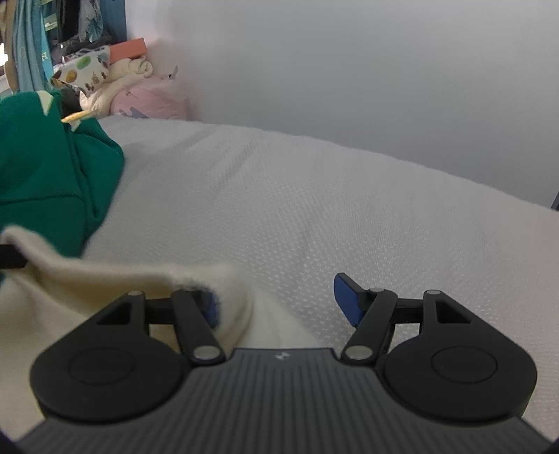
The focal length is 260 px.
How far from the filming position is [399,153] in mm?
1169

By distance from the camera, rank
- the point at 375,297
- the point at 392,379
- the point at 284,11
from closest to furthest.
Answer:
the point at 392,379, the point at 375,297, the point at 284,11

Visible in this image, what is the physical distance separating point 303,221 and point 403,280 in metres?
0.102

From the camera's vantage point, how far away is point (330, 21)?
0.919 meters

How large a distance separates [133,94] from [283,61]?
0.798m

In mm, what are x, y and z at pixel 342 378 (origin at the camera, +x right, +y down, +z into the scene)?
(13, 36, 49)

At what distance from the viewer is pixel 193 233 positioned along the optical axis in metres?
0.217

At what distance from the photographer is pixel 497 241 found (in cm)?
21.0

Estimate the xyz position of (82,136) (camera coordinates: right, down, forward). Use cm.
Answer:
(-26.6, -10.7, 25.0)

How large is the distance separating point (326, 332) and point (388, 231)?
124 millimetres

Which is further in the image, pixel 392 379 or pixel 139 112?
pixel 139 112

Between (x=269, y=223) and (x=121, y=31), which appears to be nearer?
(x=269, y=223)

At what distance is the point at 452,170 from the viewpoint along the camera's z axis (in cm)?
110.0

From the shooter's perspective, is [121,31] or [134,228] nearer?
[134,228]

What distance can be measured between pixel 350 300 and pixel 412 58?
1222mm

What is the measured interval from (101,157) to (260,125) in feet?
3.857

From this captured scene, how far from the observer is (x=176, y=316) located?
0.238ft

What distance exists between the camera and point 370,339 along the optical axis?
0.062 m

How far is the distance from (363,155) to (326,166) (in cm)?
6.9

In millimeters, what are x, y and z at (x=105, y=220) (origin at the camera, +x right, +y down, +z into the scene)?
(-191, 3, 228)

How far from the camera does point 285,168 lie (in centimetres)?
30.8

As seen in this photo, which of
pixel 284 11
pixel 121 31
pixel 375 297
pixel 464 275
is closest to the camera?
pixel 375 297

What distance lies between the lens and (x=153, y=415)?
3.5 centimetres
